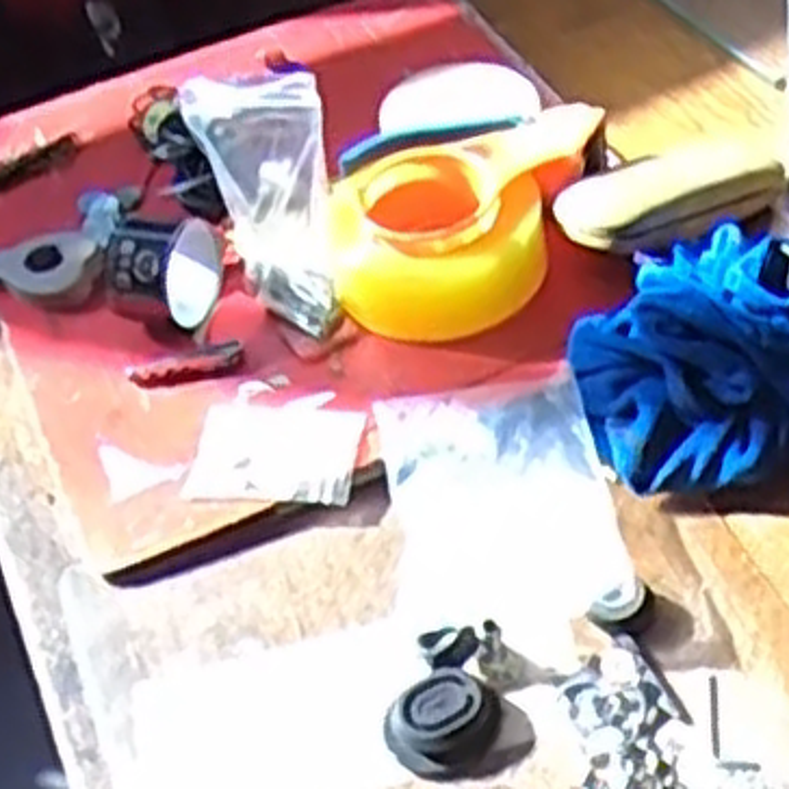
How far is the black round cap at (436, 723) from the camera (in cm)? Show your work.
Opposite edges: (383, 721), (501, 721)
Physical size ≈ 5.1 cm
Size in pixels = 501 - 383 = 118 px
Focal length ≈ 1360 px
Depth = focal length · physical size / size in pixels = 1360 · 5.1 / 118 = 58.8 cm
